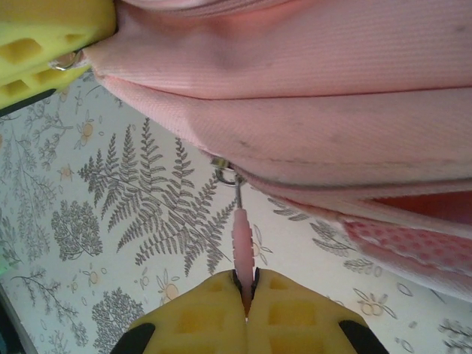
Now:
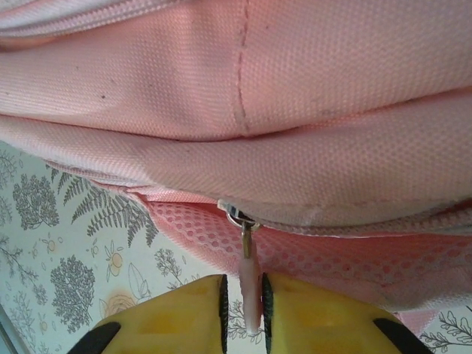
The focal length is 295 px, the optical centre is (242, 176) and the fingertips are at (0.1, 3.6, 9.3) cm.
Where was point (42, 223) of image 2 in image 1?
[83, 252]
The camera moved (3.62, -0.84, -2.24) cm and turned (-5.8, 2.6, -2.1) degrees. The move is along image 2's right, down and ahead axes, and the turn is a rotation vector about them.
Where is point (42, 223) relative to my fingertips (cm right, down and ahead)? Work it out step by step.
Match in image 1: (83, 252)
Lens distortion: small, but there's too little parallax to triangulate reliably
Estimated depth: about 26.0 cm
Right of the camera: about -17.9 cm
Down from the camera: about 4.2 cm
Offset = (right, down, depth) - fingertips = (-17.9, 4.2, 26.0) - (0.1, 3.6, 9.3) = (-18.0, 0.6, 16.7) cm
Between the fingers? no
